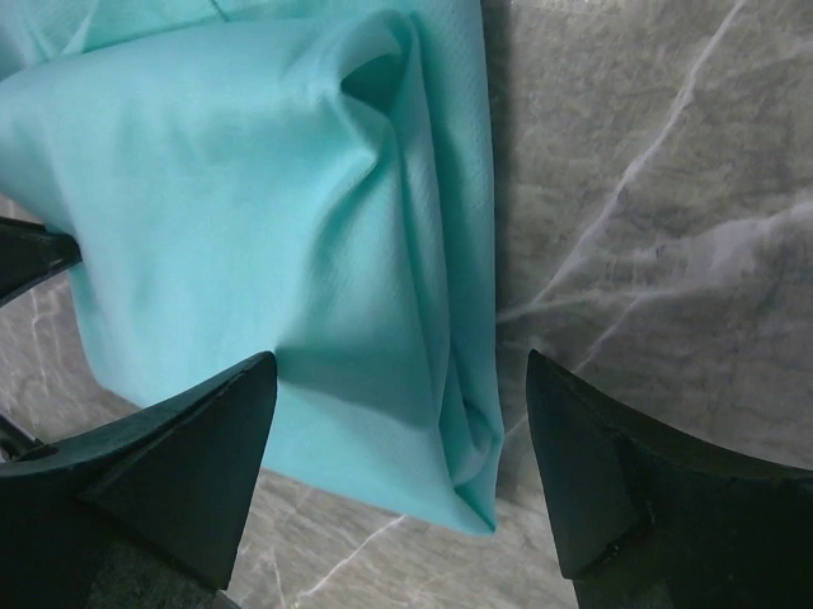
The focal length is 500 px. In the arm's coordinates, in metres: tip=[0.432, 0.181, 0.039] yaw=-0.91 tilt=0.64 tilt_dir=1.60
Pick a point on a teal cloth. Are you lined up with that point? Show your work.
Teal cloth: at (263, 171)
Going straight down, the gripper lands at: (398, 363)
Offset right in the image ≈ -0.037 m
Offset up in the image ≈ 0.054 m
Image right, in the arm's axes = (cos(yaw), sin(yaw)) = (cos(-0.91), sin(-0.91)) = (0.614, -0.790)
Image up, in the arm's axes = (-sin(yaw), cos(yaw)) = (0.790, 0.614)
Move = offset right × image right + offset up × image up = -0.037 × (0.614, -0.790) + 0.054 × (0.790, 0.614) = (0.020, 0.062) m
Goal = tip + move = (0.432, 0.181) + (0.020, 0.062) = (0.452, 0.243) m
Length of the move = √(0.020² + 0.062²) = 0.065 m
Lined up (within 0.02 m)? 0.065 ≥ 0.02, so no
